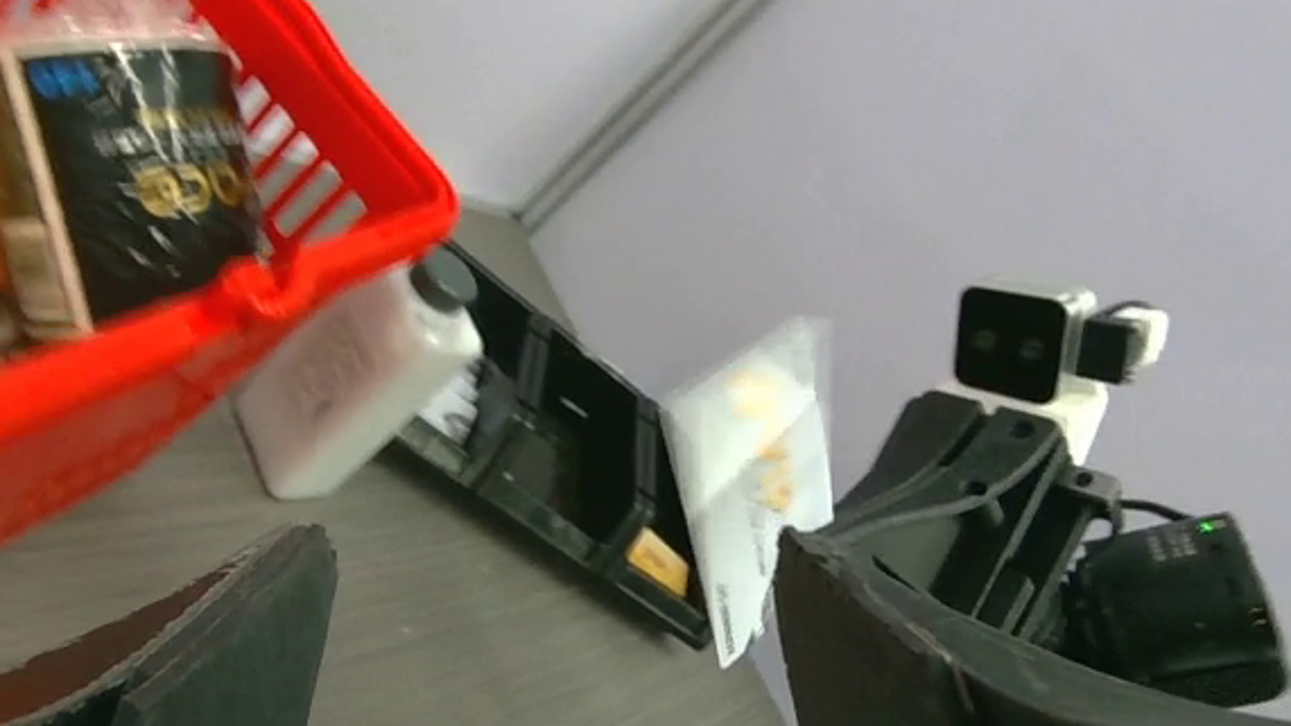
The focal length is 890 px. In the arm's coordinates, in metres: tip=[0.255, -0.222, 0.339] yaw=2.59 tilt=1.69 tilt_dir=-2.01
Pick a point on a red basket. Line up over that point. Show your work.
Red basket: at (10, 424)
Spot straight below the gripper: below the picture
Gap right in the picture ~ -0.081 m
Gap up in the picture ~ 0.051 m
Picture right, in the arm's axes = (cos(yaw), sin(yaw)) = (cos(2.59), sin(2.59)) = (-0.852, 0.524)
Picture up, in the arm's axes = (-sin(yaw), cos(yaw)) = (-0.524, -0.852)
Move = gap right * picture right + gap up * picture up = -0.081 * (-0.852, 0.524) + 0.051 * (-0.524, -0.852) = (0.042, -0.086) m
Target = tip + move = (0.255, -0.222) + (0.042, -0.086) = (0.297, -0.308) m
Length of the move = sqrt(0.042**2 + (-0.086)**2) = 0.096 m
Already lined up (within 0.02 m)? 0.096 >= 0.02, so no
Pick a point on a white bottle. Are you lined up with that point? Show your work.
White bottle: at (347, 381)
Spot straight below the gripper: below the picture
Gap right in the picture ~ 0.032 m
Gap up in the picture ~ 0.282 m
Picture right, in the arm's axes = (cos(yaw), sin(yaw)) = (cos(2.59), sin(2.59)) = (-0.852, 0.524)
Picture up, in the arm's axes = (-sin(yaw), cos(yaw)) = (-0.524, -0.852)
Move = gap right * picture right + gap up * picture up = 0.032 * (-0.852, 0.524) + 0.282 * (-0.524, -0.852) = (-0.175, -0.223) m
Target = tip + move = (0.255, -0.222) + (-0.175, -0.223) = (0.080, -0.445) m
Length of the move = sqrt((-0.175)**2 + (-0.223)**2) = 0.283 m
Lined up (within 0.02 m)? 0.283 >= 0.02, so no
